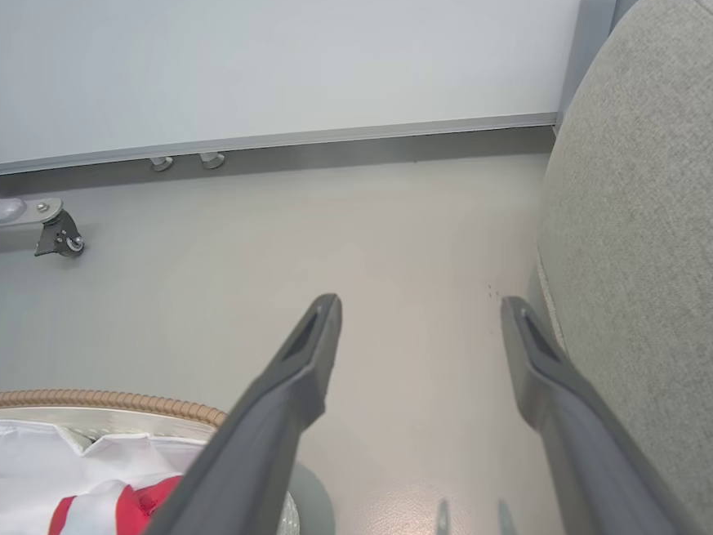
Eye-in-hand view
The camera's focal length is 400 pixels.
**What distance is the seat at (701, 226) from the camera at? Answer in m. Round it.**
About 0.14 metres from the camera.

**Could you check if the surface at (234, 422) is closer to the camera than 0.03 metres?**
No

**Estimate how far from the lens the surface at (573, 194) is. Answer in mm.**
252 millimetres or so.

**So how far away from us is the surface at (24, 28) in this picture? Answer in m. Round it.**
Depth: 0.52 metres.

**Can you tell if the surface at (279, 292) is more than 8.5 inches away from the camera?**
Yes

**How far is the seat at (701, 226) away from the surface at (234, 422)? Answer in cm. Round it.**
I get 18 centimetres.

